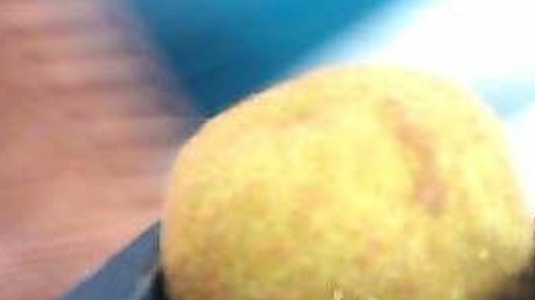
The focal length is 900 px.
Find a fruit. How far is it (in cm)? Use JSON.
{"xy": [351, 227], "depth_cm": 10.0}
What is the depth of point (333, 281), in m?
0.098
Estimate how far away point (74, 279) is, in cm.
27.6
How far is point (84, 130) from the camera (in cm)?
25.0
